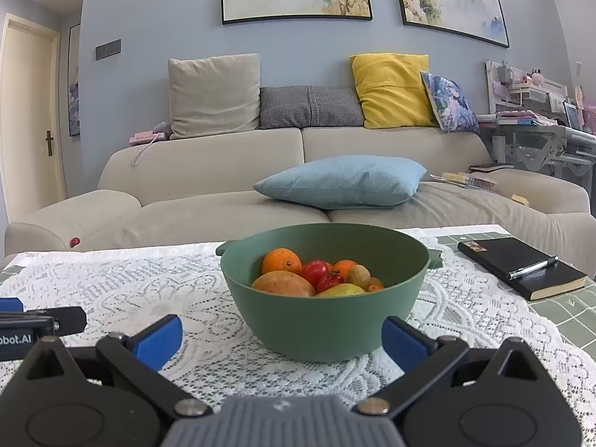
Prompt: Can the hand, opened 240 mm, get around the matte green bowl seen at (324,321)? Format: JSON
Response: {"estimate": true}

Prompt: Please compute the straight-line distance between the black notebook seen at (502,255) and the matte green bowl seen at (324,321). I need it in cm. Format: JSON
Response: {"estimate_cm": 38.1}

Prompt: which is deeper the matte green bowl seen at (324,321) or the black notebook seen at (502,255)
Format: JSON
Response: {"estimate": "black notebook"}

